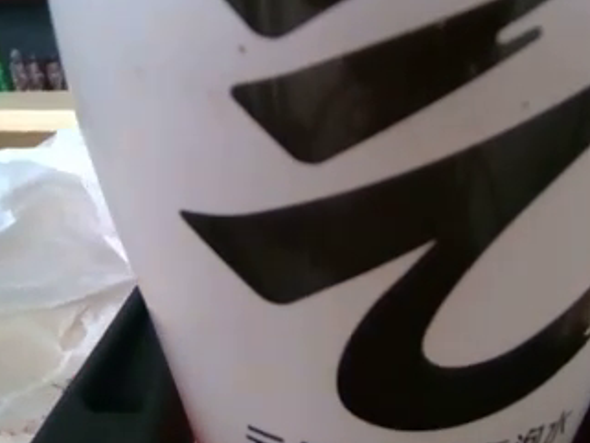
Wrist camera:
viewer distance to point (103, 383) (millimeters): 86
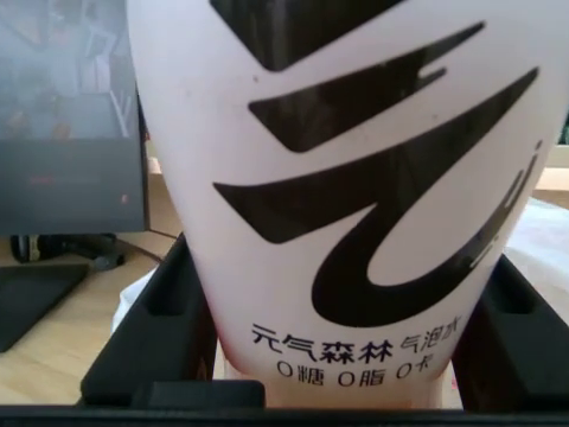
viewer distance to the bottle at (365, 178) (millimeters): 52
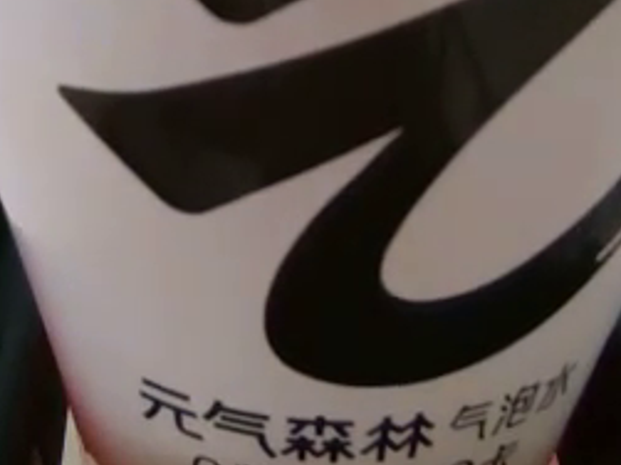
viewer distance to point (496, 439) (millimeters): 80
